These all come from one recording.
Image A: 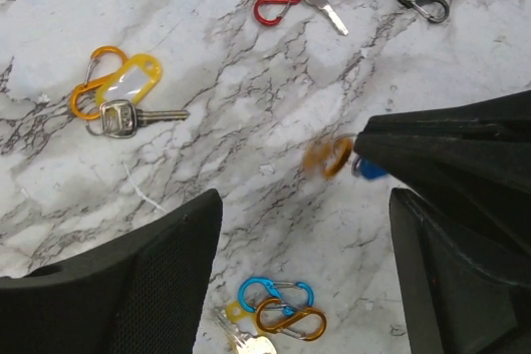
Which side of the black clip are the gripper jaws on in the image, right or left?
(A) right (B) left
(B) left

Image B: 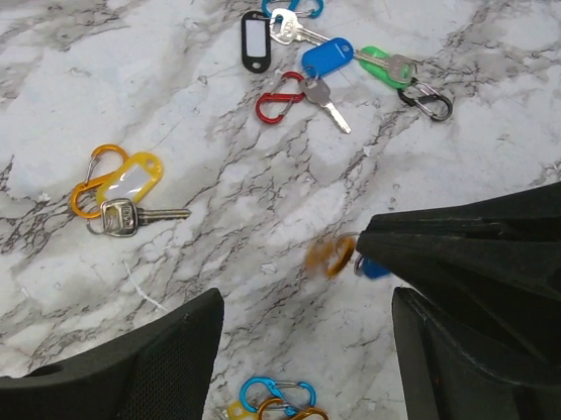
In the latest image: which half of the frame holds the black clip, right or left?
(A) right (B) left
(A) right

